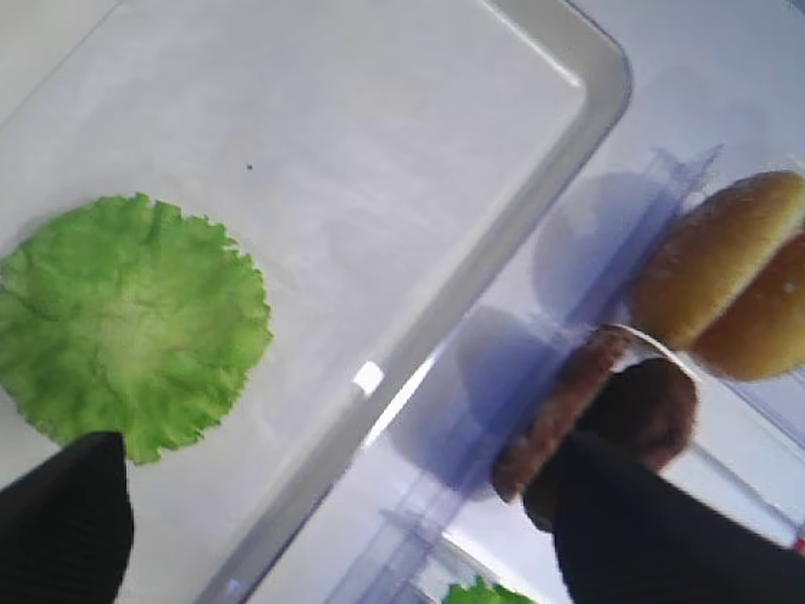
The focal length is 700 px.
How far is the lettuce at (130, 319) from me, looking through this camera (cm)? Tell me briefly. The depth of the lettuce at (130, 319) is 30.5 centimetres.
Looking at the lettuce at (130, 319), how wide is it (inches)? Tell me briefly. The lettuce at (130, 319) has a width of 4.5 inches.
